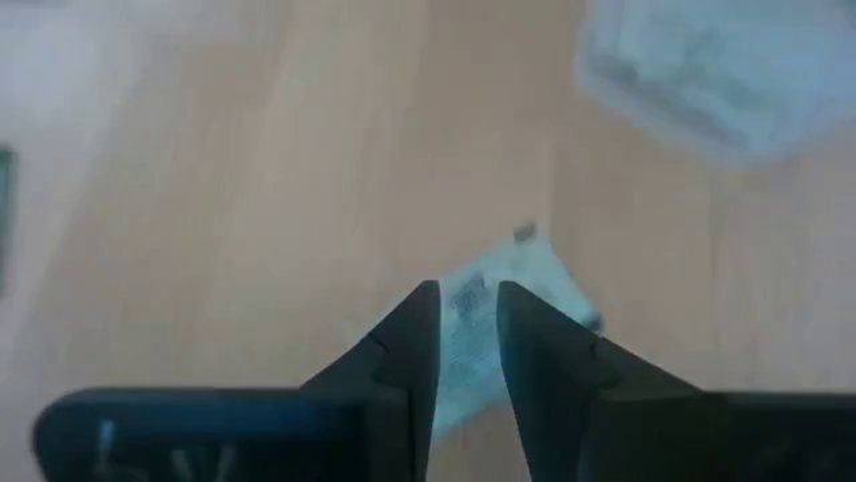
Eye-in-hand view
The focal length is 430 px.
[request] tell me up or down in the wrist image to point at the blurred packet near x=470, y=343
[reply] down
[request] Distance of the blurred packet near x=470, y=343 from the lens? I need it in cm. Leave out the unit.
[reply] 11.5
